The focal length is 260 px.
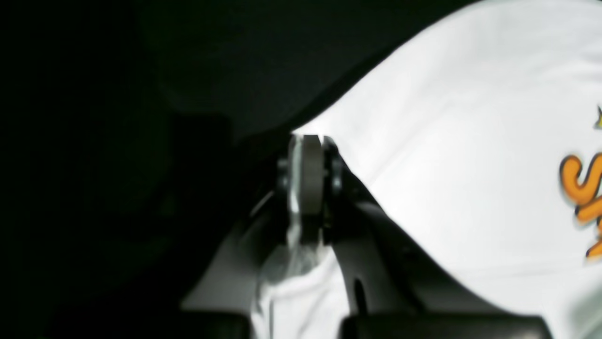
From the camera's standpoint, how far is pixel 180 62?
7.57 inches

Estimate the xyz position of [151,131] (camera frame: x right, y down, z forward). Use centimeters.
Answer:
(-11.3, -3.0, 18.6)

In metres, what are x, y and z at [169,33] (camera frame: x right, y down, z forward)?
(-0.105, -0.106, 0.195)

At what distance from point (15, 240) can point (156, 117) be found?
0.429 ft

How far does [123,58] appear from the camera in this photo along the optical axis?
19.2 centimetres

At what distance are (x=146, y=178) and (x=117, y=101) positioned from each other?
0.063m

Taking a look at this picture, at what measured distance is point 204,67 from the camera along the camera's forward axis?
19.2 cm

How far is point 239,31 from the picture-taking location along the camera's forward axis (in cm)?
19.4

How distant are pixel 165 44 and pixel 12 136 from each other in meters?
0.131

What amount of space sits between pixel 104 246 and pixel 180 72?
0.136 metres

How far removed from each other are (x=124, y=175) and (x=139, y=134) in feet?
0.103

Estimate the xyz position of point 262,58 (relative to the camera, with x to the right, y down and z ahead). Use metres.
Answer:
(-0.033, -0.085, 0.192)

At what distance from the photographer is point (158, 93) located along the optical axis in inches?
7.46

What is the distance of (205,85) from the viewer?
19.0 centimetres

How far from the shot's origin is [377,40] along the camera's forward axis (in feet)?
0.632

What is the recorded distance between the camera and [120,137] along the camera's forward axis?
0.609 feet

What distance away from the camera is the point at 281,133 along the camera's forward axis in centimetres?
18.6

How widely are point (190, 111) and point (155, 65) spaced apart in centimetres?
4.6
